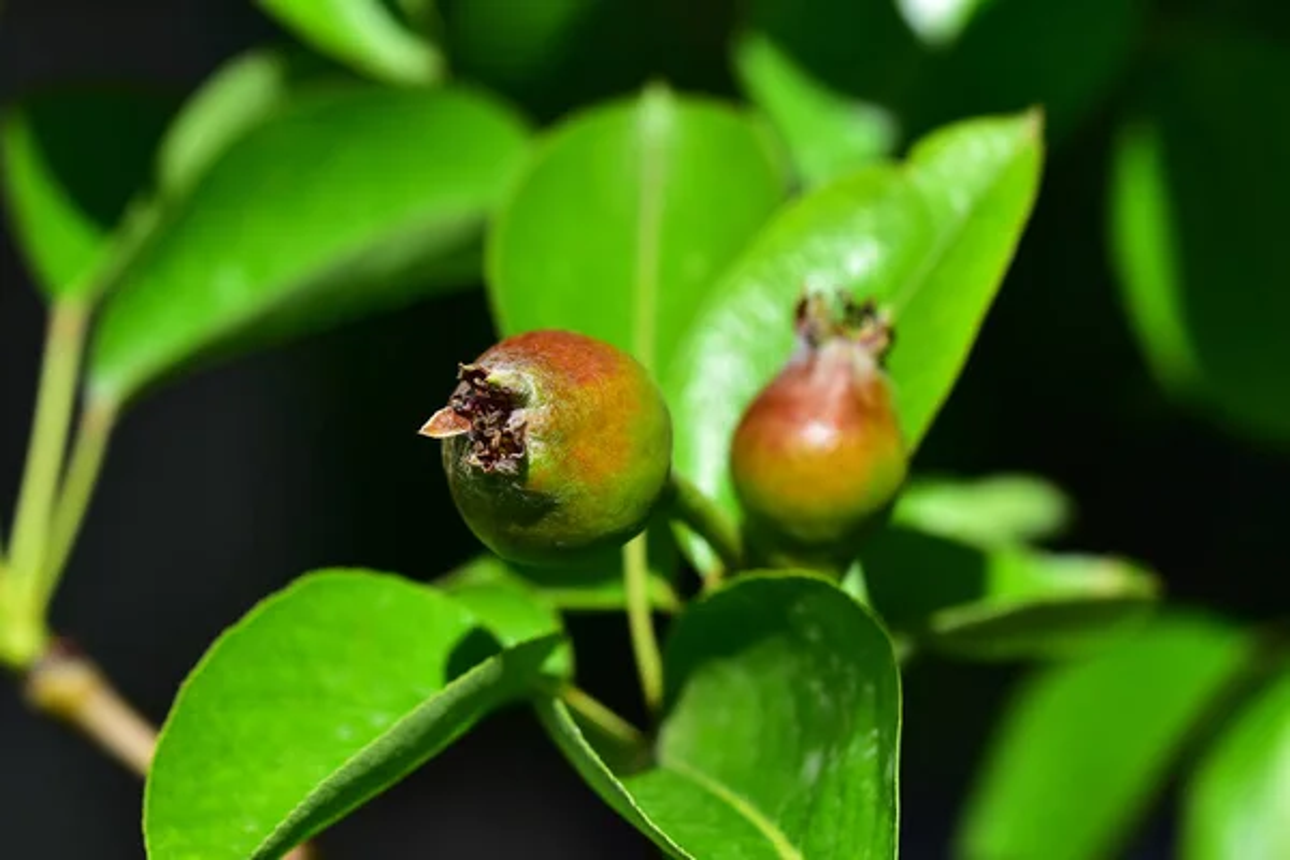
What does the unripe pear fruit near (x=822, y=439) measure lengthwise, in inches? 1
depth from camera for the unripe pear fruit near (x=822, y=439)
I need it in inches. 10
